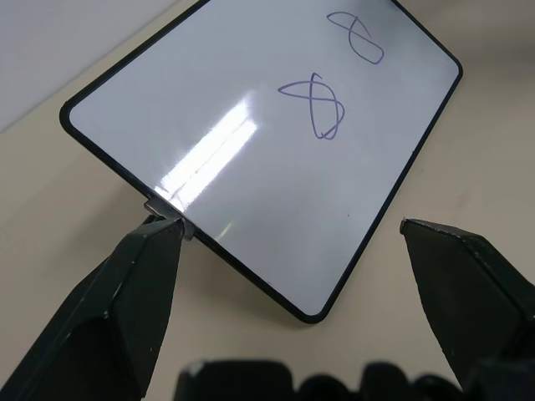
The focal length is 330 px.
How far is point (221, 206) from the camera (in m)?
0.192
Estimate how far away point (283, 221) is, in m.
0.203
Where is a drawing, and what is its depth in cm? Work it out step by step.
Pixel: (331, 133)
Opposite edges: (297, 81), (337, 129)
Size in the image = sqrt((337 - 297)^2 + (129 - 81)^2) = 62 px
Physical size ≈ 4.5 cm
Distance from the camera = focal length * physical size / size in the image = 330 * 4.5 / 62 = 24.0 cm
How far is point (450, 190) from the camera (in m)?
0.233
